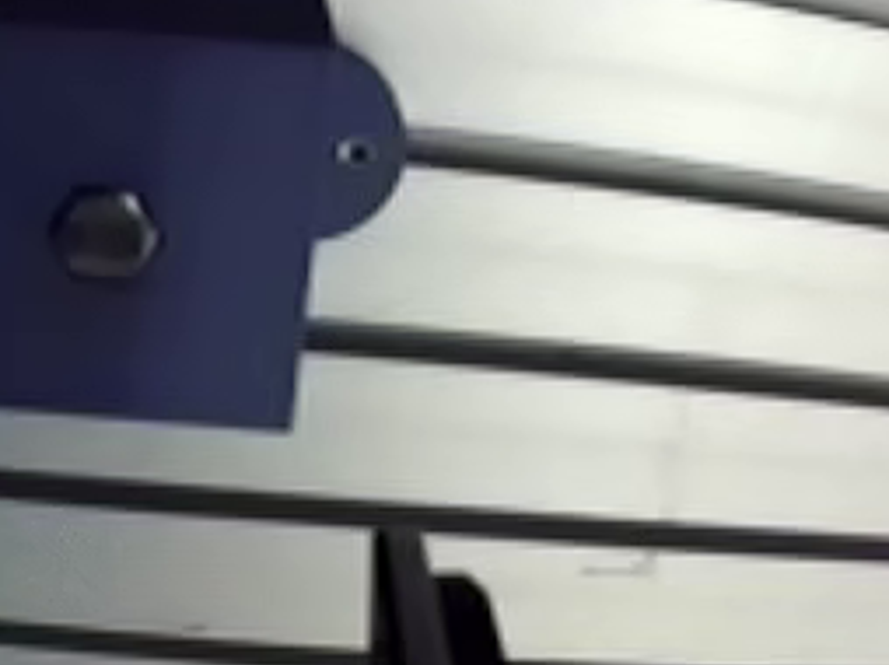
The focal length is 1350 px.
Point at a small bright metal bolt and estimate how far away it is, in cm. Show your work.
Location: (103, 236)
Edge pixels: (54, 234), (159, 234)
Apparent size = 159 − 54 = 105 px
Real size ≈ 1.9 cm
Distance from the camera = focal length × real size / apparent size = 1350 × 1.9 / 105 = 24.4 cm
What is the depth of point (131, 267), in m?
0.237
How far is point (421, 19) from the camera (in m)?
0.285
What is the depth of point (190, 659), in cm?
37.5
